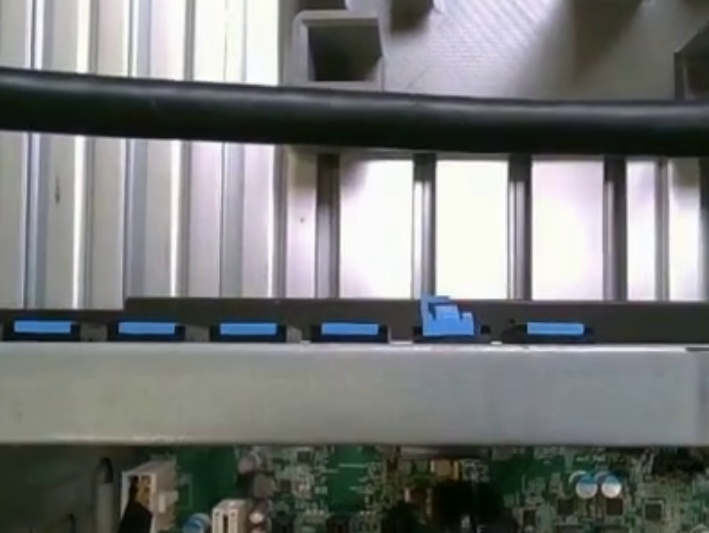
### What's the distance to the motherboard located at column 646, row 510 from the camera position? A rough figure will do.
0.25 metres

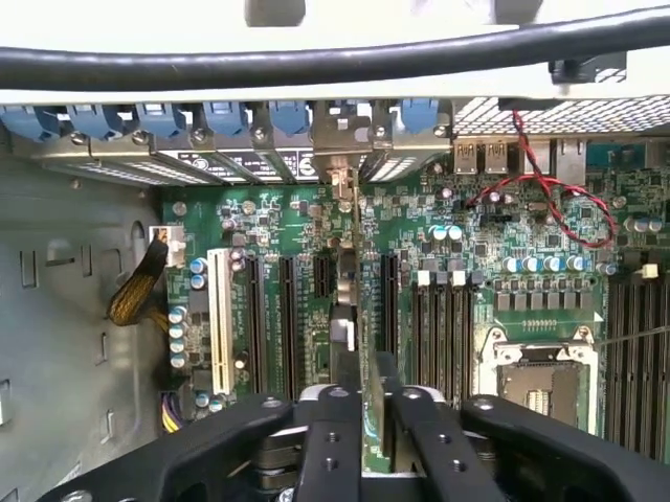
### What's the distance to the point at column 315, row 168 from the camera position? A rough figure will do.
0.19 metres

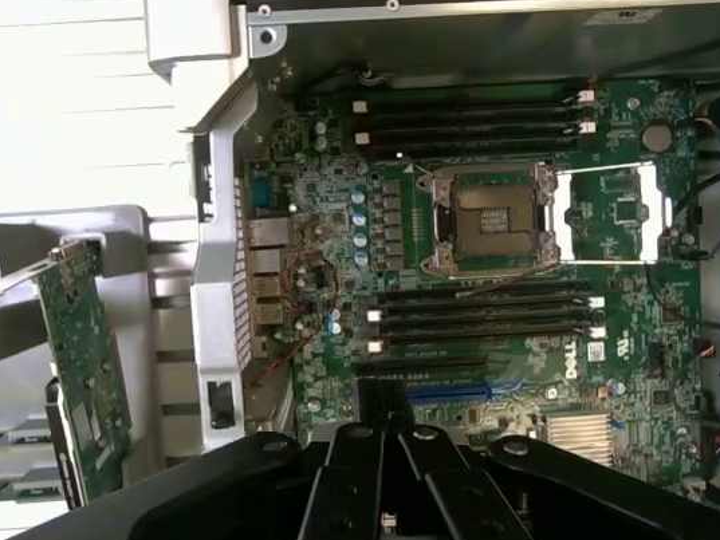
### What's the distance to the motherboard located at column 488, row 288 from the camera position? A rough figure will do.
0.36 metres

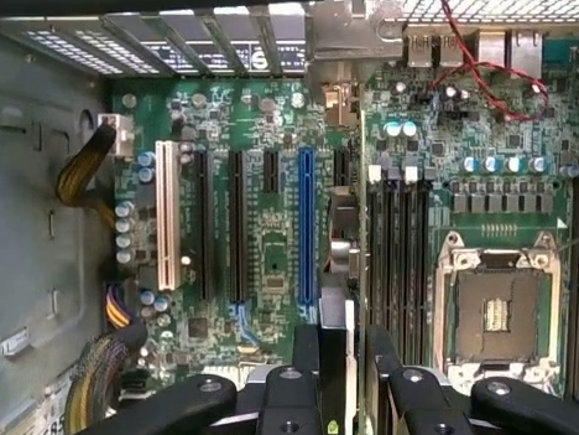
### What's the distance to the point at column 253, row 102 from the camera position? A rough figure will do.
0.29 metres

